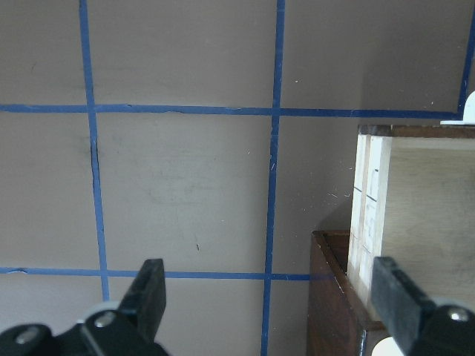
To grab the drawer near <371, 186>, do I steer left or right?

right

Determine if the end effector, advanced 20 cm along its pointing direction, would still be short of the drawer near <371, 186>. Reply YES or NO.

NO

